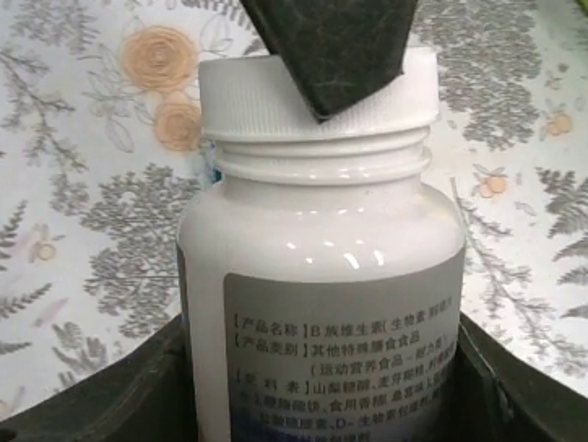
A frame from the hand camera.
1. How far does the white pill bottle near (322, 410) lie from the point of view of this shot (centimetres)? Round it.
10
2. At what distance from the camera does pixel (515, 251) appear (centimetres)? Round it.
33
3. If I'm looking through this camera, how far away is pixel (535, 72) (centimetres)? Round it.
37
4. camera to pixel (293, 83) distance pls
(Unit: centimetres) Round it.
9
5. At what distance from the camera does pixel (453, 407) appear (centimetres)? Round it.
11
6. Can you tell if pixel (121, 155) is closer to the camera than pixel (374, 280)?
No.
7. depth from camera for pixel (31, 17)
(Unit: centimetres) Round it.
34
